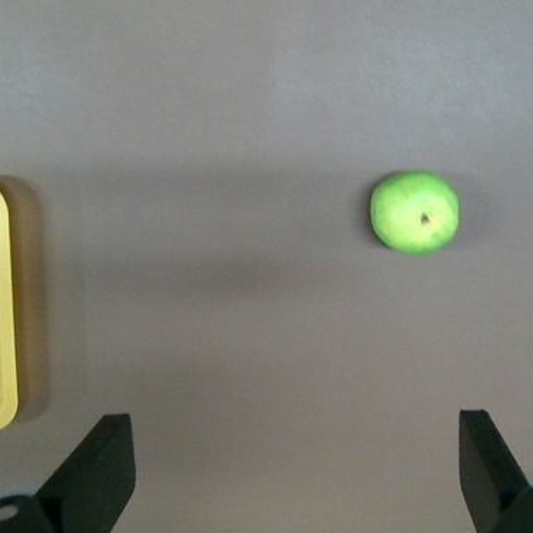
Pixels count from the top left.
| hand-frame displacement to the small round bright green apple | Right: 83mm, up: 37mm, forward: 320mm. |
